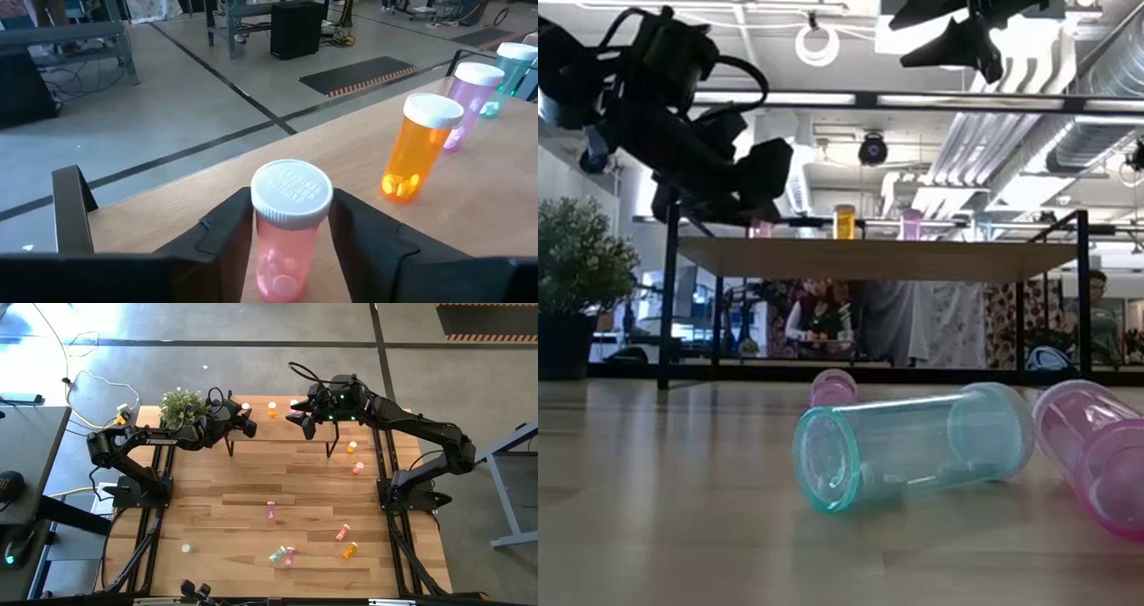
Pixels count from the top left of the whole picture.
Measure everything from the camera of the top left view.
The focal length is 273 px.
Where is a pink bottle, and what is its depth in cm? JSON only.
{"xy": [289, 227], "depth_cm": 8.8}
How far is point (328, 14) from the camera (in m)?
4.070
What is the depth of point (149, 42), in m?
3.424
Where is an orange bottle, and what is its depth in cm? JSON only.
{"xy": [417, 149], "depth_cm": 14.3}
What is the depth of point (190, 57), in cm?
308.4
